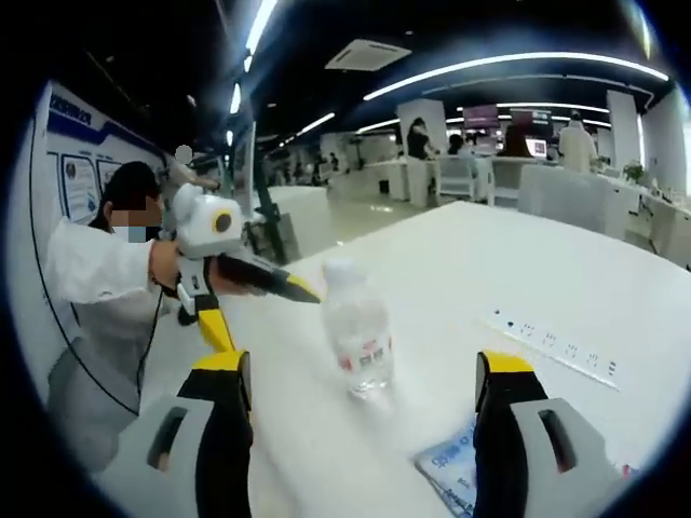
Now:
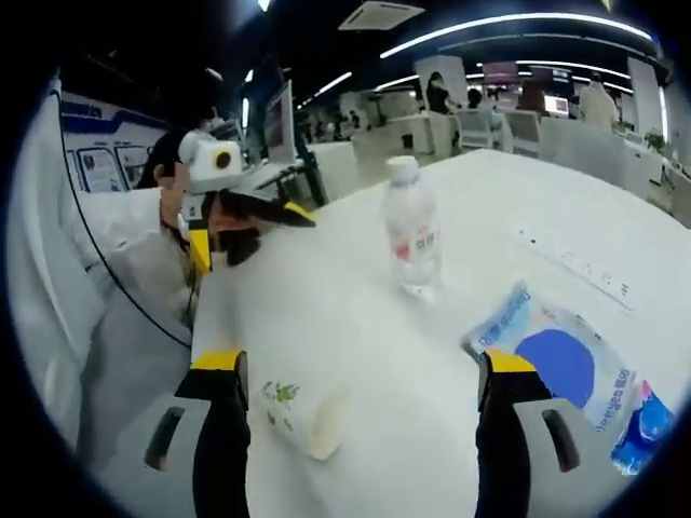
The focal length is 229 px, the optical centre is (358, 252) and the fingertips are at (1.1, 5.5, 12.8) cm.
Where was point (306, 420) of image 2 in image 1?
out of view
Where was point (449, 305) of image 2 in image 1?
[403, 413]
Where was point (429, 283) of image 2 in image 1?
[379, 386]
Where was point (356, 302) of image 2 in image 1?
[301, 405]
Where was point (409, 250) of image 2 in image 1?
[352, 366]
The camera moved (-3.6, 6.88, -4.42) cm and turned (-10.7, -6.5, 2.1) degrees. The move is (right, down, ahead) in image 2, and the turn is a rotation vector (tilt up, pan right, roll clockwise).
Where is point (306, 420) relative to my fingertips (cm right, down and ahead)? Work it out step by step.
Same point in image 1: out of view, so can't triangulate
Depth: about 13.4 cm
Right of the camera: about -3.8 cm
Down from the camera: about 12.6 cm
Offset = (right, down, depth) - fingertips = (-3.8, 12.6, 13.4) - (1.1, 5.5, 12.8) = (-4.9, 7.1, 0.6) cm
Between the fingers? no
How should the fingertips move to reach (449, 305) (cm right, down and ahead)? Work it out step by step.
Same point in image 1: (403, 413)
Lens distortion: too large to triangulate
Depth: about 26.7 cm
Right of the camera: about 11.6 cm
Down from the camera: about 6.8 cm
Offset = (right, down, depth) - fingertips = (11.6, 6.8, 26.7) - (1.1, 5.5, 12.8) = (10.5, 1.3, 13.9) cm
Between the fingers? no
